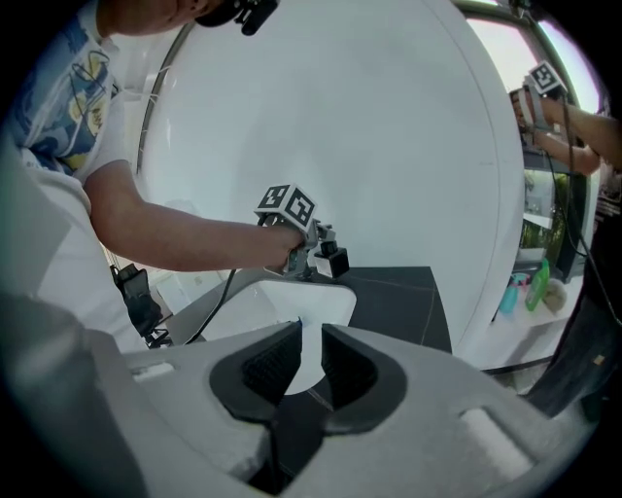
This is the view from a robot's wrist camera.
Query: how far between the surface at 293,130 and the surface at 431,166
I need it in inches. Number only.
Result: 15.4
Query: how far between the surface at 278,262 and the surface at 337,286
I need it in inches. Number only.
Result: 8.4
Query: how far between the surface at 350,335 and the surface at 244,142
I need it in inches. Number only.
Result: 26.1
Query: which is nearer, the surface at 350,335 or the surface at 244,142
Result: surface at 350,335
Query: Would you say the surface at 293,130 or the surface at 278,262 is farther from the camera?
Result: surface at 293,130
